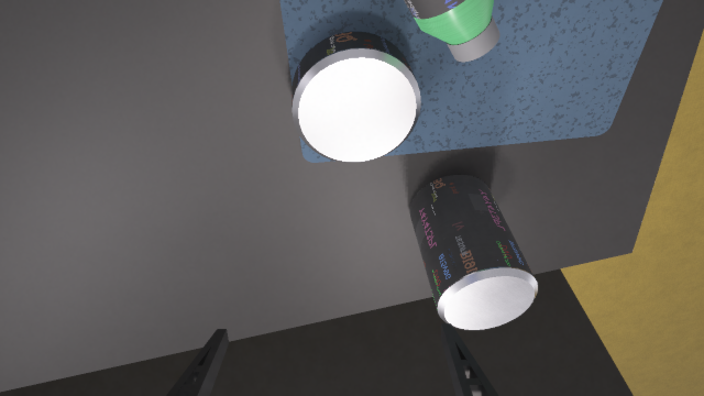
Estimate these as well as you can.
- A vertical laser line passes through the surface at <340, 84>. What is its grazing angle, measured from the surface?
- 90°
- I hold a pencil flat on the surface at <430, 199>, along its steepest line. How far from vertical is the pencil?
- 0°
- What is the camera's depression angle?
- 48°
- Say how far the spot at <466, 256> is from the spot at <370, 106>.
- 4.9 inches
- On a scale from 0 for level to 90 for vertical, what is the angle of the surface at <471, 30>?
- 29°
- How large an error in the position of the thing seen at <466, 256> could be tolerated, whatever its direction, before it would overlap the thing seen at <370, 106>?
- 2.7 inches
